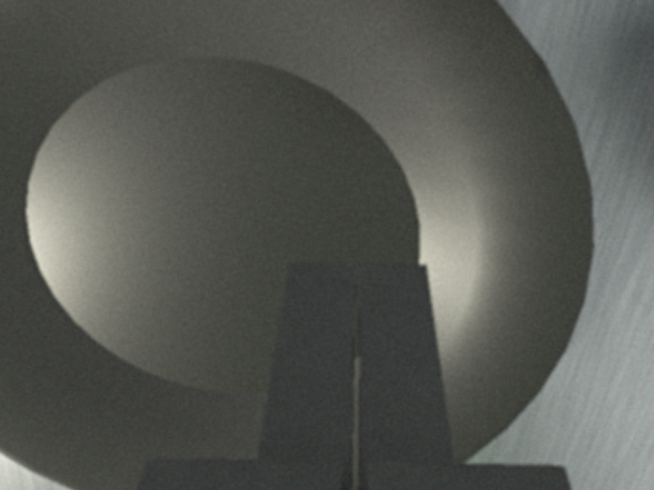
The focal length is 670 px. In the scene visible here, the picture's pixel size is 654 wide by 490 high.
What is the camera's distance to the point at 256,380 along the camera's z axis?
0.215 m

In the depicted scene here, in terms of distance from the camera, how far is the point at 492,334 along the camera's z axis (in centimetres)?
18.9

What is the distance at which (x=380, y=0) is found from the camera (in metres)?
0.141

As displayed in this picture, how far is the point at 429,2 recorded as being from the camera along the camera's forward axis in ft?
0.451

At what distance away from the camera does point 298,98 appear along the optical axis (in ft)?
0.543

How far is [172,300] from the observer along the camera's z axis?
0.655 ft

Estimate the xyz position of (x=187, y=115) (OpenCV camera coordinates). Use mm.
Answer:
(-35, -33, 169)

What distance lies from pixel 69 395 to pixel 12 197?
0.067 meters

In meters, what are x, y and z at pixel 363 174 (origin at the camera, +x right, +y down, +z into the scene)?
(0.010, -0.019, 0.176)

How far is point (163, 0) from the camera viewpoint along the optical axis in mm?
149

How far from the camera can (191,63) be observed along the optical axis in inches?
6.38
